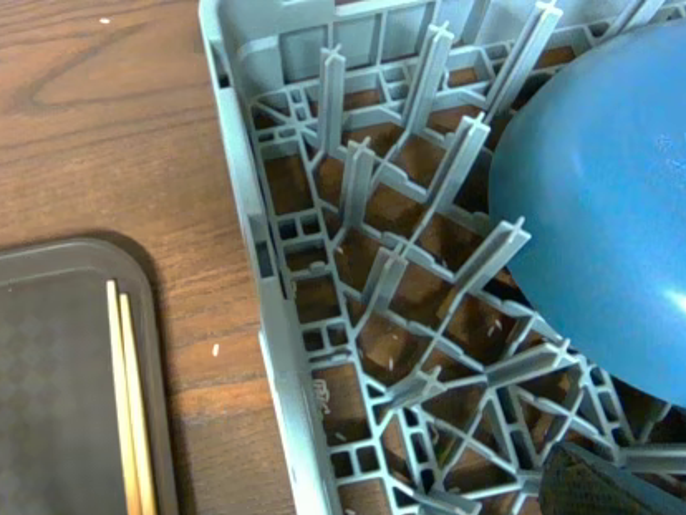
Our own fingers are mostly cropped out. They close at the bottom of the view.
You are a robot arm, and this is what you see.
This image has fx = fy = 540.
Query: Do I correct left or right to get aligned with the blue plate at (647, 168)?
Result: right
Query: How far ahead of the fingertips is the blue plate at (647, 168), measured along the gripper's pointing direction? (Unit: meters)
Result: approx. 0.151 meters
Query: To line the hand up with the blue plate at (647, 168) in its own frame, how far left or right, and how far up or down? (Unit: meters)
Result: right: 0.155 meters and up: 0.028 meters
